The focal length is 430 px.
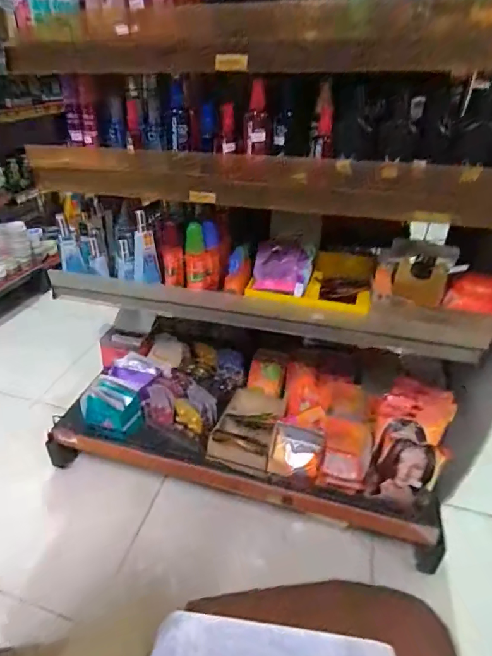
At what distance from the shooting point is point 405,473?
0.865 m

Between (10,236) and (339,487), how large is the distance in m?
1.760

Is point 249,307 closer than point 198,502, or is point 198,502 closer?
point 249,307

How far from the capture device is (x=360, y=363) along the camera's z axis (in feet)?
3.709

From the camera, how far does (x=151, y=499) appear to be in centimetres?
108.6

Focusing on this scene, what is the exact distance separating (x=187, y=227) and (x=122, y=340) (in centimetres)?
52.6

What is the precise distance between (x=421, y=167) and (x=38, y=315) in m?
1.687

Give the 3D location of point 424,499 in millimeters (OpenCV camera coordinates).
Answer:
(348, 337, 893)

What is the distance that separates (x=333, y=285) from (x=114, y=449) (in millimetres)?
634

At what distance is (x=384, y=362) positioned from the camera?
1.121m

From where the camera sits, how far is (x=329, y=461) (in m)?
0.987

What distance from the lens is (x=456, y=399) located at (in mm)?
952

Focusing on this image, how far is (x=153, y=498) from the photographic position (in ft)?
3.559

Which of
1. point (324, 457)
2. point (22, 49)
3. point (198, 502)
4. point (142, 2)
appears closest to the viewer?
point (142, 2)

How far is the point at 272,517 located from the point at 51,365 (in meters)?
1.312

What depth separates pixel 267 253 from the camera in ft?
2.945

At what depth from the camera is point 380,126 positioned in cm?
66.2

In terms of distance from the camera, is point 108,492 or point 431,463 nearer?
point 431,463

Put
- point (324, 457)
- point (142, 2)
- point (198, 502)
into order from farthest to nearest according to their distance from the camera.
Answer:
point (198, 502) > point (324, 457) > point (142, 2)

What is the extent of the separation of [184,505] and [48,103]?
5.448 feet

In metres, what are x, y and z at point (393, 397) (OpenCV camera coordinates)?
(0.306, 0.145, 0.941)

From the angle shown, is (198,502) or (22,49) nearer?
(22,49)

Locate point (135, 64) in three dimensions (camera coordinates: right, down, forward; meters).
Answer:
(-0.190, -0.450, 0.721)
